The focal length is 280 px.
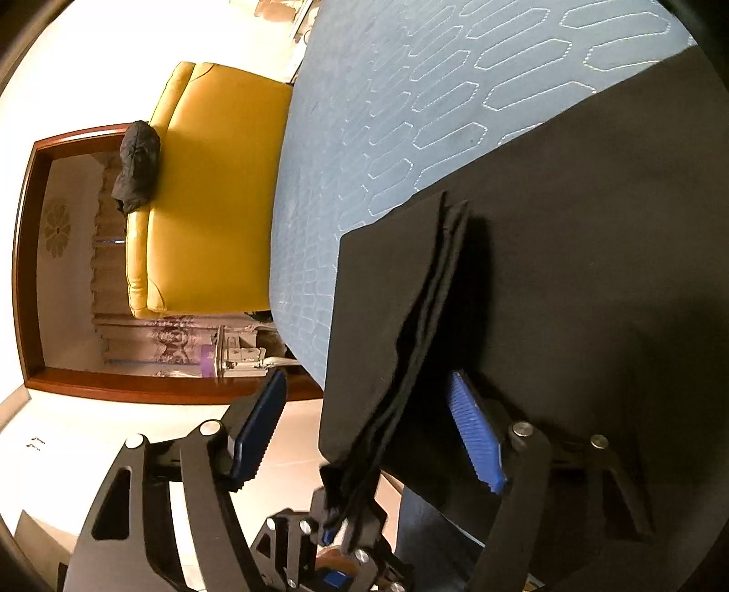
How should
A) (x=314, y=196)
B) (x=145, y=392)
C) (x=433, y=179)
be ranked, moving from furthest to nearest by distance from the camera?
(x=145, y=392) → (x=314, y=196) → (x=433, y=179)

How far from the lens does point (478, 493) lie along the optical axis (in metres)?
0.109

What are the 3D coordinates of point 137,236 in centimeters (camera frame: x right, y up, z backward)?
(-67.8, 19.9, -60.0)

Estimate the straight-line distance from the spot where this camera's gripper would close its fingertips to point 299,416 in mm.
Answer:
1531

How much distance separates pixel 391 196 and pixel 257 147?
788mm

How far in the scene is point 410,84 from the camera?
0.174m

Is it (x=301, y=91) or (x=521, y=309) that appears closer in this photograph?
(x=521, y=309)

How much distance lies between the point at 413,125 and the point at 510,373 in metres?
0.177

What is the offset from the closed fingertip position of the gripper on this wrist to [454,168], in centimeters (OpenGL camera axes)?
(4.8, 11.5, -1.4)

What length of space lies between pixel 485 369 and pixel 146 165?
0.839m

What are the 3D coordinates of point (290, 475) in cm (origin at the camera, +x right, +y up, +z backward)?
(-36.0, -79.6, -109.7)

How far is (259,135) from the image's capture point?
0.746 meters

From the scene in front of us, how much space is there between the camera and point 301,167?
48.9 centimetres

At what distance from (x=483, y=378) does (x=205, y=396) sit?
1.722 meters

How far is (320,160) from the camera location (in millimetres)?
373

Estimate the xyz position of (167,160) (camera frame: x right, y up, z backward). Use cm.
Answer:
(-59.6, 42.7, -59.6)

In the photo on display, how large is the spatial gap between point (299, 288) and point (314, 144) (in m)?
0.253

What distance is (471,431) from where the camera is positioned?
81mm

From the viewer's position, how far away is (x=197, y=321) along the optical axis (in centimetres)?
250.8

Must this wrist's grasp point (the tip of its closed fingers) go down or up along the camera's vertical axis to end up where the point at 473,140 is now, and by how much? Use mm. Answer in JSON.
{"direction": "up", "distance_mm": 127}

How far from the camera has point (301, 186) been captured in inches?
18.69

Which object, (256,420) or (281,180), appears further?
(281,180)

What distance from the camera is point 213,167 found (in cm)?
69.3

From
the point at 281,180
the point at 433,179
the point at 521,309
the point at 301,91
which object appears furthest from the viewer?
the point at 281,180

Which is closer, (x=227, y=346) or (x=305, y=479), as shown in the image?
(x=305, y=479)

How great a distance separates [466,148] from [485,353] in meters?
0.111

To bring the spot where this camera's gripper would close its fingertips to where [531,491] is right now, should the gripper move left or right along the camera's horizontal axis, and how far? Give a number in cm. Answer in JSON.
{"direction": "right", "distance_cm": 3.6}
